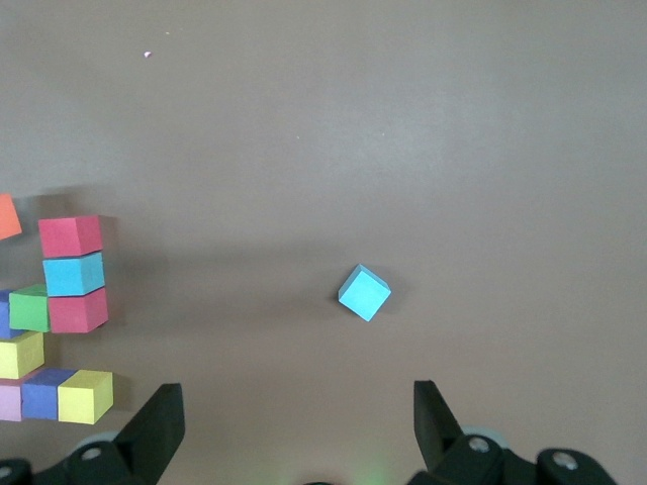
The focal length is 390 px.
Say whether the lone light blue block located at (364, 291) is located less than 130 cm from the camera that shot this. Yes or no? Yes.
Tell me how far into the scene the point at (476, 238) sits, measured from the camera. ~65 cm.
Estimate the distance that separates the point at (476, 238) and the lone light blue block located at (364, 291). ~21 cm.
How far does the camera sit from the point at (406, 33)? ~61 cm.
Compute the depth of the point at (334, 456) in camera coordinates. ~71 cm.
